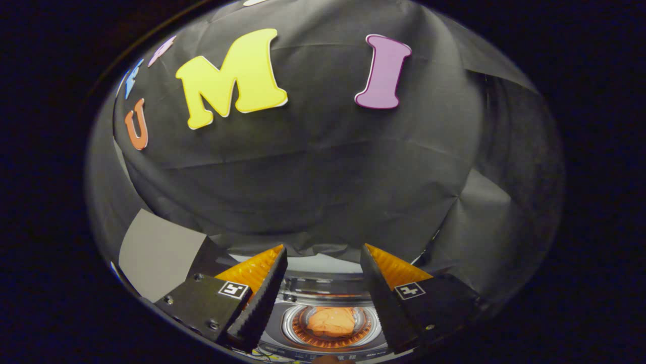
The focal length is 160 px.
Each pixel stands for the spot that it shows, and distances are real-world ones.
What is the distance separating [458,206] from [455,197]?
1.41 inches

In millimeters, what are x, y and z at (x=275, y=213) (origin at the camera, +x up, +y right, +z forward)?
(-157, -240, 716)

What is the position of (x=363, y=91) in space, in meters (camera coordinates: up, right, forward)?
(0.279, 0.095, 0.353)

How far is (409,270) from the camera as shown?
90 millimetres

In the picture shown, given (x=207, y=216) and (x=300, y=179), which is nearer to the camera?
(x=300, y=179)

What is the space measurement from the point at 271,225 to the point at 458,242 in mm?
872

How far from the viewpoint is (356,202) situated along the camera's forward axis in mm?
669

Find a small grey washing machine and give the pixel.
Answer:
(323,337)

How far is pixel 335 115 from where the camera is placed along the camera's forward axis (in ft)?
1.35

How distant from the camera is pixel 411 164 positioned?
0.48 metres

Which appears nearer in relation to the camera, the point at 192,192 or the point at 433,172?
the point at 433,172

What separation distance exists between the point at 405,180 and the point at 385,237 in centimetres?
37.4

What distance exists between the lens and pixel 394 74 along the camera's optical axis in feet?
0.98

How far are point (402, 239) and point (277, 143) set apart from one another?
703 millimetres

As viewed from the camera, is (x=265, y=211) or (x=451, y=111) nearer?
(x=451, y=111)

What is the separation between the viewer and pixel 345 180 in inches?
23.07

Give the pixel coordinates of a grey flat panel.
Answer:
(158, 253)

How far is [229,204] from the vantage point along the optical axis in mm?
665

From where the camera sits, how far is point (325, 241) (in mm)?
921
